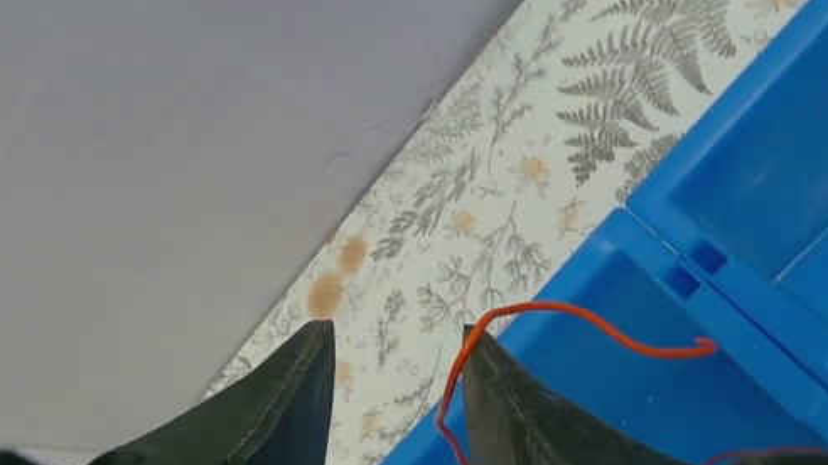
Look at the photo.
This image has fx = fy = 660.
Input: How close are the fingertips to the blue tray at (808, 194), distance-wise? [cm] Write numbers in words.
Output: twenty centimetres
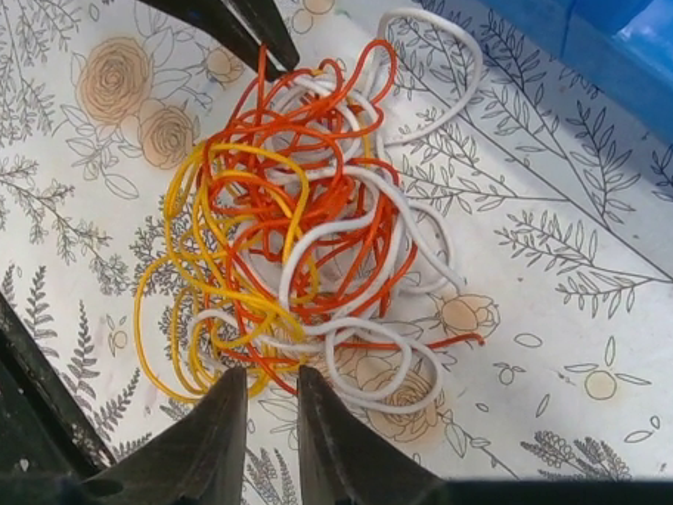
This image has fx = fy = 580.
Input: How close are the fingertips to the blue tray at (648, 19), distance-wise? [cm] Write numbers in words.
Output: twelve centimetres
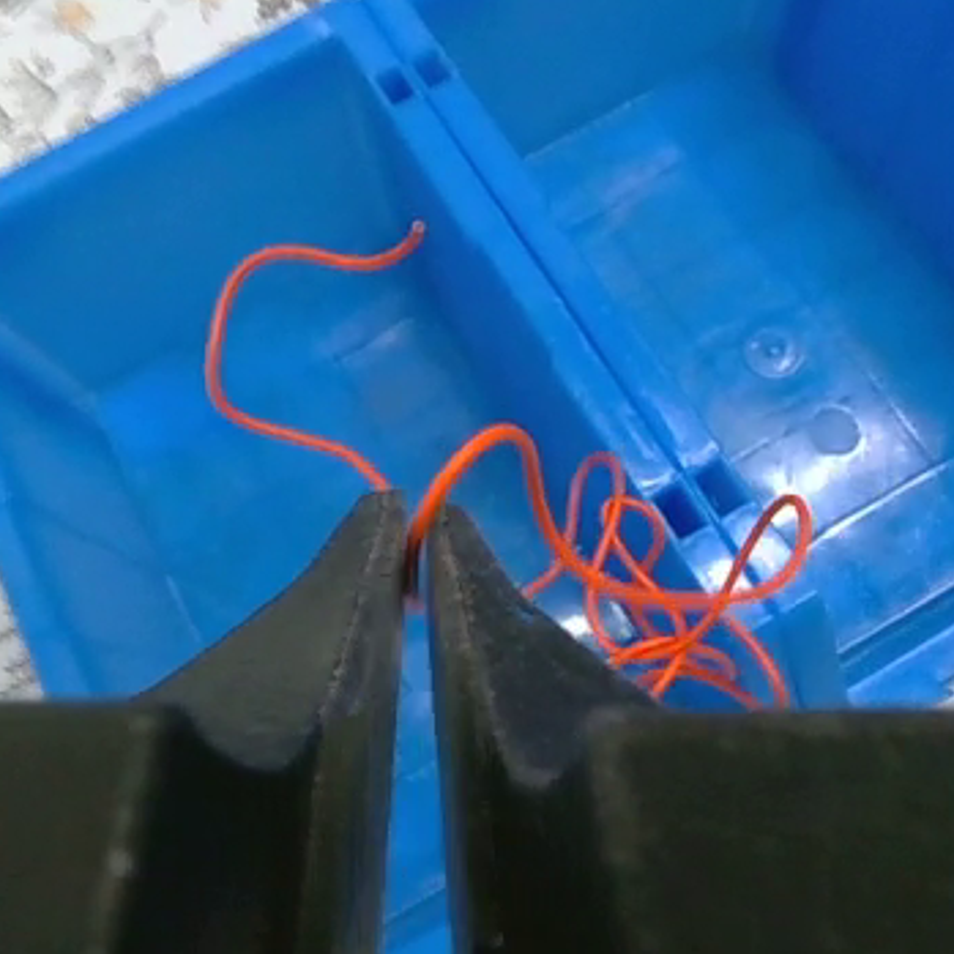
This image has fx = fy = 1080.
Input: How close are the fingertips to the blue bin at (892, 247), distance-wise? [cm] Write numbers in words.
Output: twenty-eight centimetres
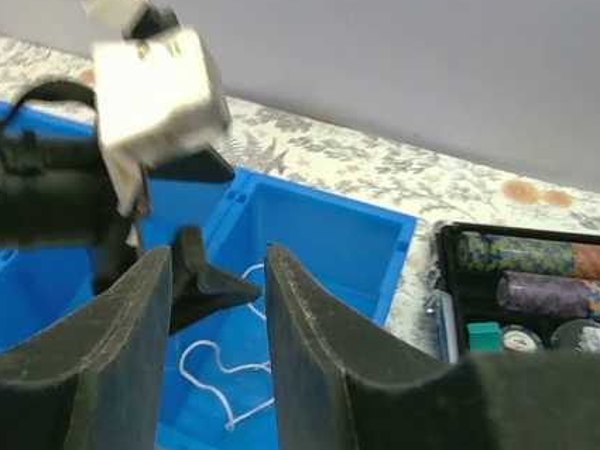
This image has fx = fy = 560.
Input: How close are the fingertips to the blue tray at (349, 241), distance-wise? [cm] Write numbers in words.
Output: thirty-eight centimetres
